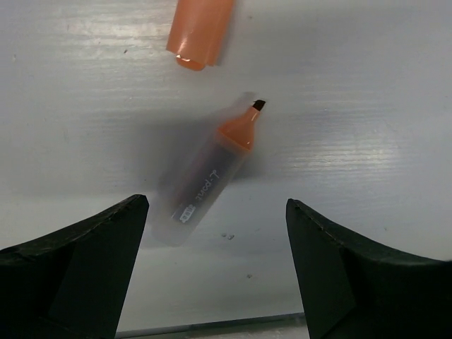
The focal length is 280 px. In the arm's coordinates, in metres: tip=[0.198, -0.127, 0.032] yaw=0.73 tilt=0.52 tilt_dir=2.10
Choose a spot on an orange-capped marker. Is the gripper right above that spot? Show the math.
Orange-capped marker: pixel (201, 20)
Going straight down, the gripper lands at: (213, 192)
Error right in the image ~ -0.005 m
Error up in the image ~ 0.088 m
Image right, in the arm's axes = (cos(yaw), sin(yaw)) = (cos(0.73), sin(0.73)) = (0.745, 0.667)
Image up, in the arm's axes = (-sin(yaw), cos(yaw)) = (-0.667, 0.745)
Move = error right * image right + error up * image up = -0.005 * (0.745, 0.667) + 0.088 * (-0.667, 0.745) = (-0.062, 0.062) m
Target = tip + move = (0.198, -0.127) + (-0.062, 0.062) = (0.136, -0.065) m
Distance to move = sqrt((-0.062)**2 + 0.062**2) = 0.088 m
Lined up (within 0.02 m)? 0.088 >= 0.02, so no
